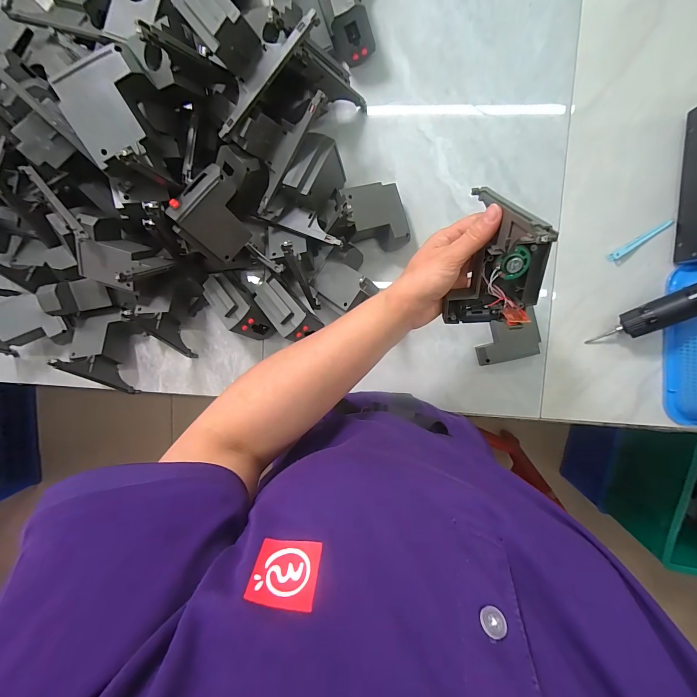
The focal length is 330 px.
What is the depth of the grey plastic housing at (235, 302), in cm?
44.5
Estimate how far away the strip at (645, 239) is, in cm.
42.2
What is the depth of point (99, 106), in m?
0.29
